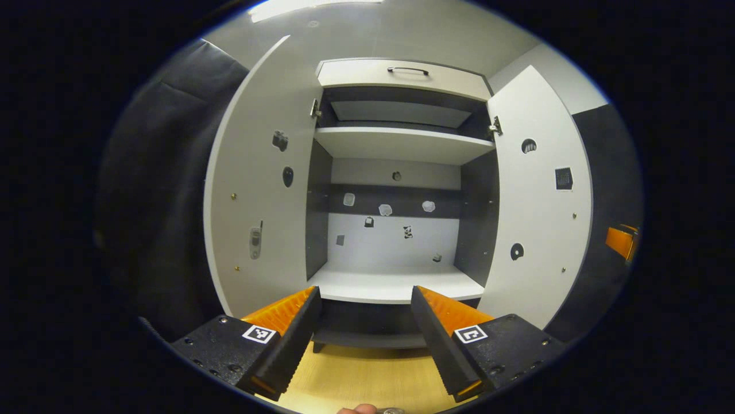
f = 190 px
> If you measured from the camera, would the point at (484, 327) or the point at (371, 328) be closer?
the point at (484, 327)
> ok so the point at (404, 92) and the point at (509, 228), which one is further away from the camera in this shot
the point at (404, 92)
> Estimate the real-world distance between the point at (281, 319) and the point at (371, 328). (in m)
0.501 m
